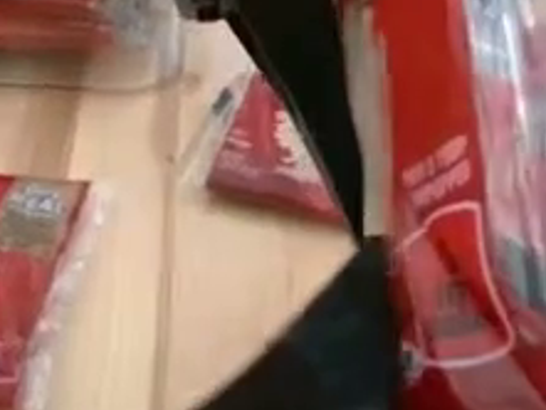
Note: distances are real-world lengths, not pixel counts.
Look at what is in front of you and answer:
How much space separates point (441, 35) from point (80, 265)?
0.258 meters

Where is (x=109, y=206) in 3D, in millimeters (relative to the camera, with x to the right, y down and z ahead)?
(-68, 0, 347)

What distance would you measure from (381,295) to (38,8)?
338mm

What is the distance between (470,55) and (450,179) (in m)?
0.014

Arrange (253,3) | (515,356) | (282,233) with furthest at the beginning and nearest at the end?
(282,233) → (253,3) → (515,356)

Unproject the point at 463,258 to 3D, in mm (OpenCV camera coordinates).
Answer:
(19, 5, 79)

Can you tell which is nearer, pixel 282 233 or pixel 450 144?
pixel 450 144

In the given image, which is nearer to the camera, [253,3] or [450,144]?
[450,144]

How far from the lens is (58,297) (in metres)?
0.312

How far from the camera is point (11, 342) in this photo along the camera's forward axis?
0.284 m

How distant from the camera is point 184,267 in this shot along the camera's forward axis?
32.8cm

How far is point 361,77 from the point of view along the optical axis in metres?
0.101

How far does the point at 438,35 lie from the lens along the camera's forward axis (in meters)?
0.088

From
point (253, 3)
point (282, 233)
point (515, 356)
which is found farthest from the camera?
point (282, 233)

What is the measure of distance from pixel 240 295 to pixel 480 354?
247 millimetres

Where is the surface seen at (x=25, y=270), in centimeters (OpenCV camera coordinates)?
(-9.0, 2.3, 30.6)

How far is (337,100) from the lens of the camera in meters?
0.152

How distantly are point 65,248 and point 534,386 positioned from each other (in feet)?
0.881

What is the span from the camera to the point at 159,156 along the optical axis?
0.370 m

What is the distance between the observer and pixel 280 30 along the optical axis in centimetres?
14.7

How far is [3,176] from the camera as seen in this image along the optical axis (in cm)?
33.8

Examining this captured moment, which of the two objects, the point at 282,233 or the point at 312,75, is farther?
the point at 282,233
